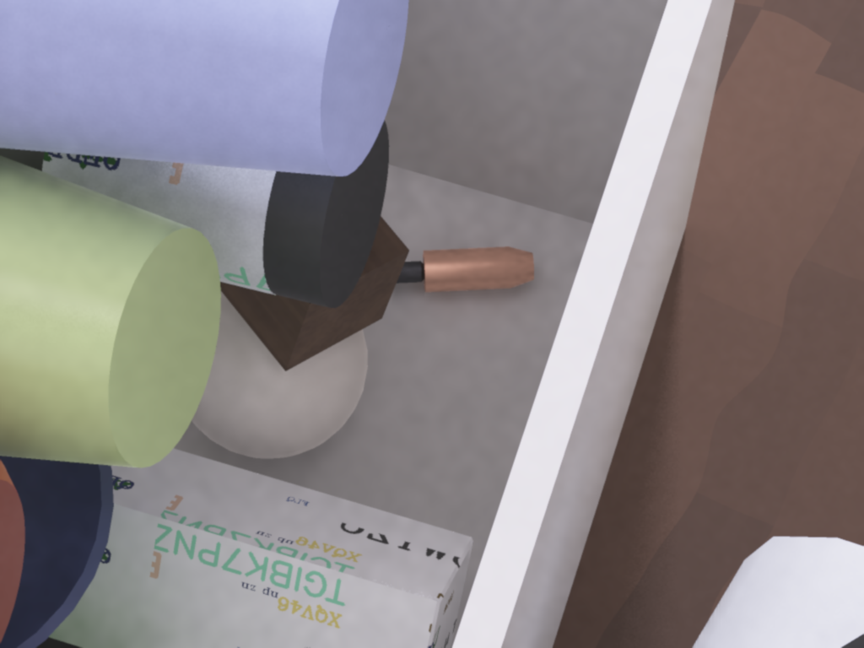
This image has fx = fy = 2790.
[request] Looking at this photo, is the point at (x=334, y=55) farther from the camera than the plug at (x=470, y=269)? (yes/no)
[reply] no
[request] Distance between the point at (x=184, y=613) and the point at (x=386, y=92) please
[mm]
[reply] about 167 millimetres
[request] Estimate the distance between the camera and the point at (x=832, y=506). [mm]
[reply] about 809 millimetres
[request] Could you estimate how far the point at (x=394, y=188) is from the camera (mm)?
[reply] about 848 millimetres
[request] How do the point at (x=386, y=92) and the point at (x=211, y=450) compare, which is closer to the camera?
[reply] the point at (x=386, y=92)
[request] For this image, determine the depth of the point at (x=450, y=571). [mm]
[reply] about 733 millimetres
[request] Find the depth of the point at (x=184, y=613). [mm]
[reply] about 742 millimetres
[request] Please determine how far apart the point at (x=450, y=571) and the plug at (x=470, y=269) are. [mm]
[reply] about 122 millimetres
